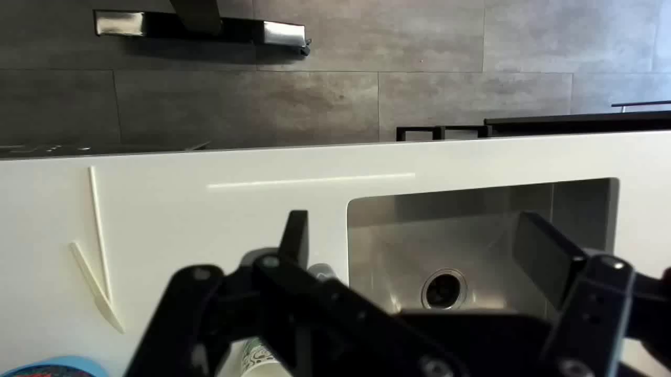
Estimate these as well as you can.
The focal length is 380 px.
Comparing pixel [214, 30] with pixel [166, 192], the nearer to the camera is pixel [166, 192].
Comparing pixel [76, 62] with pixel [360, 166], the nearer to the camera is pixel [360, 166].
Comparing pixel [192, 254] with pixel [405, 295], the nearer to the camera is pixel [192, 254].
